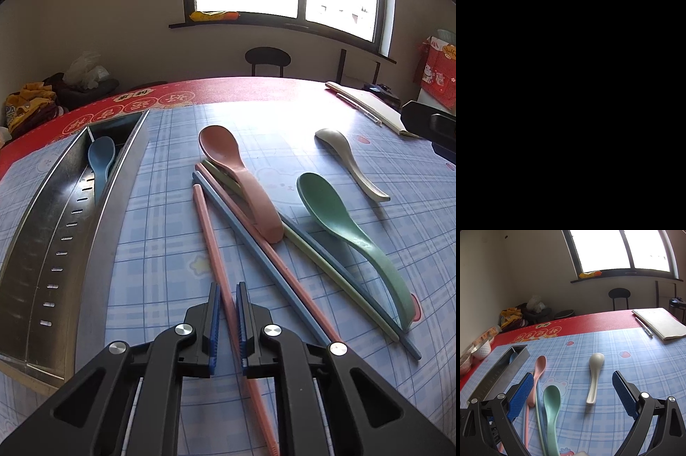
the camera and the white spoon near <594, 378> more than 0.5m apart? Yes or no?
No.
By what amount is the notebook near <662, 323> deeper than the green spoon near <551, 403>? Answer in a sentence.
With the green spoon near <551, 403> set to zero depth, the notebook near <662, 323> sits at 0.115m.
For this image, determine the depth of the pen near <644, 327>. Answer in a sentence.
In this image, the depth of the pen near <644, 327> is roughly 0.308m.
